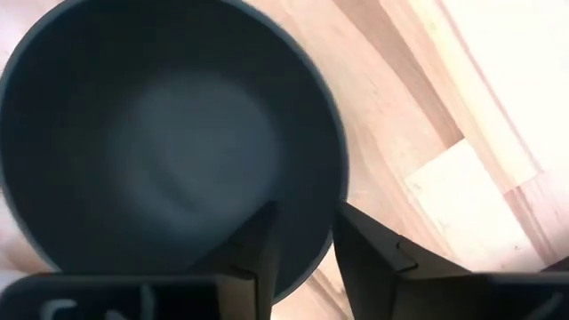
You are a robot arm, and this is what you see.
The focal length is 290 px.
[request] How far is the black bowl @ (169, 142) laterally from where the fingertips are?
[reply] I'd say 79 mm to the left.
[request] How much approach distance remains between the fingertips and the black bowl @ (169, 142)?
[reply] Estimated 72 mm.
